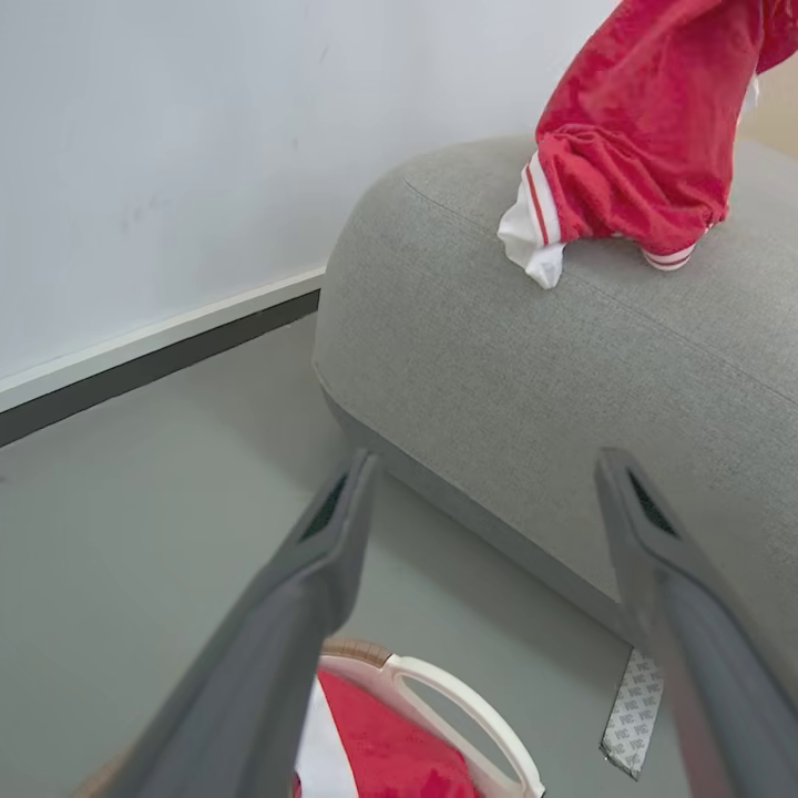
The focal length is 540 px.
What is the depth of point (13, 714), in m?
0.355
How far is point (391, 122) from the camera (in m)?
0.721
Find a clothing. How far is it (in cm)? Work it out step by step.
Position in the image: (628, 173)
Edges: (562, 80), (732, 166)
Span in pixels = √((732 - 562)² + (166 - 80)²) = 191 px
Physical span ≈ 14.2 cm
Distance = focal length · physical span / span in pixels = 540 · 14.2 / 191 = 40.1 cm
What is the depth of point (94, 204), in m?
0.456
